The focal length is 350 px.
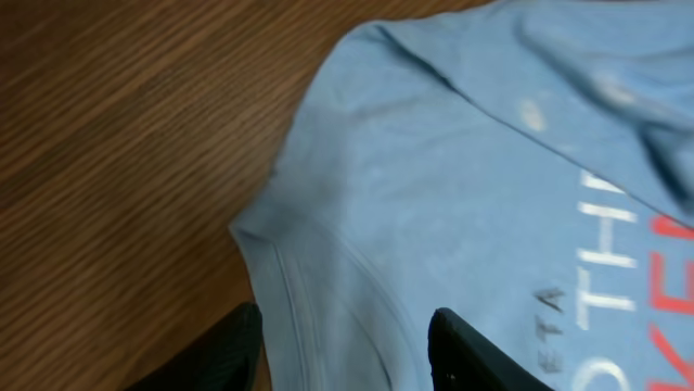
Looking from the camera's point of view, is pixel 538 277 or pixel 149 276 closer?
pixel 149 276

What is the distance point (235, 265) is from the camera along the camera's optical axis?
162mm

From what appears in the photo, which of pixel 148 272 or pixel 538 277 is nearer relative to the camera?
pixel 148 272

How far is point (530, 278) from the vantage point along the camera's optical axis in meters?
0.18

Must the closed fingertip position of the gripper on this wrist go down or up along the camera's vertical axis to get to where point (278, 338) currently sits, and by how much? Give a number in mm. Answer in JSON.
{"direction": "down", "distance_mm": 32}

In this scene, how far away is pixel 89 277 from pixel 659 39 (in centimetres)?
33.1

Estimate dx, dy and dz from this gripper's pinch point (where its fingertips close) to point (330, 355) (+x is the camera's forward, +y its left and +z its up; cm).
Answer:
(7.0, 0.8, -4.1)

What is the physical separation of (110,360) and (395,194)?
0.484ft

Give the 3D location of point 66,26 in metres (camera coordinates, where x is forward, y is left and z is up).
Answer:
(0.158, 0.128, 0.077)

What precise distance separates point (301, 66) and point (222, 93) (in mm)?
40

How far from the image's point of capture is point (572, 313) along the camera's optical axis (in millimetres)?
187

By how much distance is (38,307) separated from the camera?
14.8 cm

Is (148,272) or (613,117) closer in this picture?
(148,272)

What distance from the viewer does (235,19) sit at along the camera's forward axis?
0.559 feet

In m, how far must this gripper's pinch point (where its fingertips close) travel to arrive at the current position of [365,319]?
0.08

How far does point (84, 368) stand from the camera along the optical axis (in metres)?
0.15

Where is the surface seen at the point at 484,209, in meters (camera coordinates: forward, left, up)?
(0.183, -0.071, -0.007)

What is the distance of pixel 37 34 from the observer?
156 mm

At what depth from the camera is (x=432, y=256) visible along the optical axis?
0.18 metres

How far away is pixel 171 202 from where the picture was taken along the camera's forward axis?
16.0 cm

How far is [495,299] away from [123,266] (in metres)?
0.18

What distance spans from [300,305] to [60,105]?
0.14 metres

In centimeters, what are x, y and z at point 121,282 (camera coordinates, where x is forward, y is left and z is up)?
(15.4, 10.0, -3.8)

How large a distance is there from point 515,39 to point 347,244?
0.15m

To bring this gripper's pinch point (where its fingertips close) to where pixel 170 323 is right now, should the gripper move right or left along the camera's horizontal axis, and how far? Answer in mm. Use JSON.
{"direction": "left", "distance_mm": 78}
